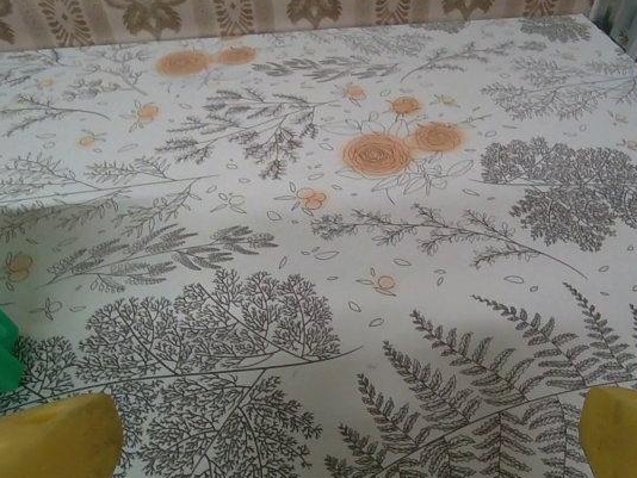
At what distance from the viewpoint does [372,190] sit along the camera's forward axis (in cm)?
25.4

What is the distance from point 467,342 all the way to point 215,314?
4.25 inches

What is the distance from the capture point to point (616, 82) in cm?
31.6

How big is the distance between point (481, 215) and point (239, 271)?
0.411ft

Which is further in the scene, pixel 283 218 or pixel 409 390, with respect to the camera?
pixel 283 218

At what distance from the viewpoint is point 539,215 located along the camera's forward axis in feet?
0.77

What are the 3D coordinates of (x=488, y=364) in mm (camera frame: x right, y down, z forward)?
(68, 50, 182)

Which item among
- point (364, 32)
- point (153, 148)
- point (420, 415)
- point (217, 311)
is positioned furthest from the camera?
point (364, 32)

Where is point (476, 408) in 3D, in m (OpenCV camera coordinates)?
(0.059, 0.063, 0.171)

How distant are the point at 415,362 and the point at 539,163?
0.15 meters

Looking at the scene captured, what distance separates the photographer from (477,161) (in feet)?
0.87

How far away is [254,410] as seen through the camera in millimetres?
176

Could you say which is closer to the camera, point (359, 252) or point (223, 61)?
point (359, 252)

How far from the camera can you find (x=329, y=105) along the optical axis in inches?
12.25

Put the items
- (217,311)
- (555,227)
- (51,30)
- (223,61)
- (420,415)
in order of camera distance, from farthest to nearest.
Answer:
(51,30), (223,61), (555,227), (217,311), (420,415)

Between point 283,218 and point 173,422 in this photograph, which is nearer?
point 173,422

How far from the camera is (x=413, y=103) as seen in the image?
0.31 m

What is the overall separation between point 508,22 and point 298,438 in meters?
0.38

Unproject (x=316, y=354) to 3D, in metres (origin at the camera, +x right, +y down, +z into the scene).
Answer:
(-0.001, 0.047, 0.190)

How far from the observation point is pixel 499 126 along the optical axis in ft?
0.94

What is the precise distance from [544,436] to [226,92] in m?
0.28

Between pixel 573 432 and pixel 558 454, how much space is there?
1.1cm

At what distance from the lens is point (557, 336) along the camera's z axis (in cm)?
18.8
